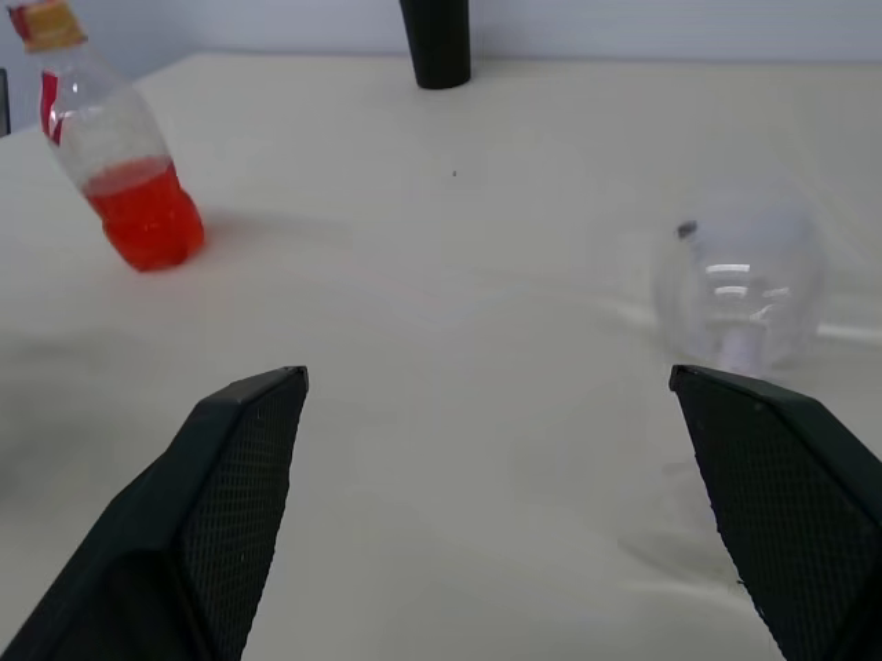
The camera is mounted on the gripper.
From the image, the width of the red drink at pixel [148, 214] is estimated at 5.9 cm.
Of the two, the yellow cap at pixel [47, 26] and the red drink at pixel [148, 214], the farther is the red drink.
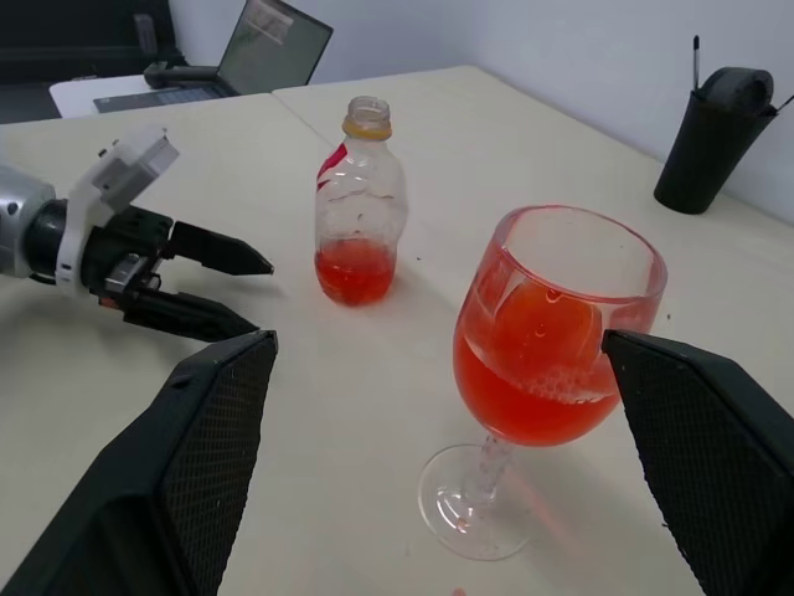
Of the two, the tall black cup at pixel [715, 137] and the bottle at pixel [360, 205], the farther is the tall black cup.
